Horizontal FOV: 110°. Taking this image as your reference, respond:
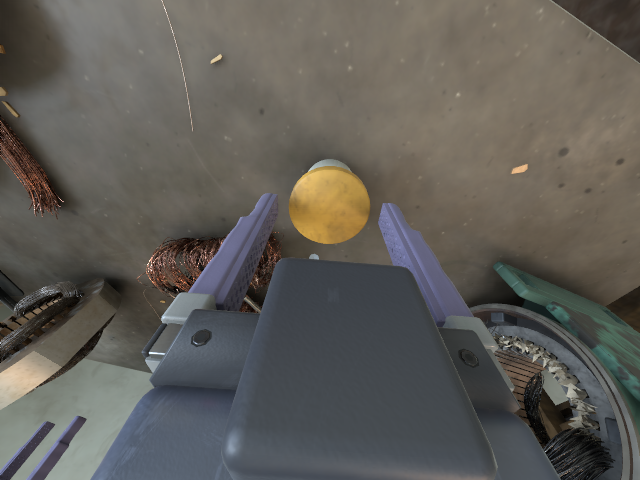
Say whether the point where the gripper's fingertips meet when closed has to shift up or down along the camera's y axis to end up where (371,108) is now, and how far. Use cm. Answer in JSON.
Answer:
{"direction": "up", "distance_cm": 8.4}

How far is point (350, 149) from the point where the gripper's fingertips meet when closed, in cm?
7.0

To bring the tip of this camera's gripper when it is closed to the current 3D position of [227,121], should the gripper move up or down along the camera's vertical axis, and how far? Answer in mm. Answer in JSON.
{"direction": "up", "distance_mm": 78}

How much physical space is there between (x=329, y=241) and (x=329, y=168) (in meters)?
0.058

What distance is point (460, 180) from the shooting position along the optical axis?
0.700 ft

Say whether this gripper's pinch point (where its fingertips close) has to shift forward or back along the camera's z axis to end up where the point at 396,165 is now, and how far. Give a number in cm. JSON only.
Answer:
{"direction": "forward", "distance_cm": 4.1}

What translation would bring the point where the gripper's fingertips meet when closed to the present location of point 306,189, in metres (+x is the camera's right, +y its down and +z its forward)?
(-0.016, -0.013, -0.007)

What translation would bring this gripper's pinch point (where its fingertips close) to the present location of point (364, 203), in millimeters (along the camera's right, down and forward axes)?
(25, -3, -3)

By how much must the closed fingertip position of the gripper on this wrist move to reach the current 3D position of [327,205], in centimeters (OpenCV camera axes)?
(-0.1, -0.2, -0.1)

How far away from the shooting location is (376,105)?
183 mm

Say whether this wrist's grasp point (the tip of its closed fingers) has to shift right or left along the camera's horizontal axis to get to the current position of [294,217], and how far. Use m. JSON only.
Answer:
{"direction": "left", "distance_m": 0.026}

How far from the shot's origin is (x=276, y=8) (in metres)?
0.154

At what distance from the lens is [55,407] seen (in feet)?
5.048

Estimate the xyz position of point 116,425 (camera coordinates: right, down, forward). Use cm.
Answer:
(-142.2, 129.6, 158.2)

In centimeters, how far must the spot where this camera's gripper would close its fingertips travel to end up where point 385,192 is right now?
8.3

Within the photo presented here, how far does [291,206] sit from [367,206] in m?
0.056

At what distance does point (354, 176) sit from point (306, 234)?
0.190 feet

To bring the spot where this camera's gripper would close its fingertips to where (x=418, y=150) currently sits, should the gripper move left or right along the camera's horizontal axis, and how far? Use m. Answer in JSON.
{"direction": "right", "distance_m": 0.080}

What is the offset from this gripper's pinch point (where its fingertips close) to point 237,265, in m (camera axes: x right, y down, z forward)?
(-0.042, 0.034, -0.071)

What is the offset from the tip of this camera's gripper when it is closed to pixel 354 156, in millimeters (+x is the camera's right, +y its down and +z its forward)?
(24, -53, 38)
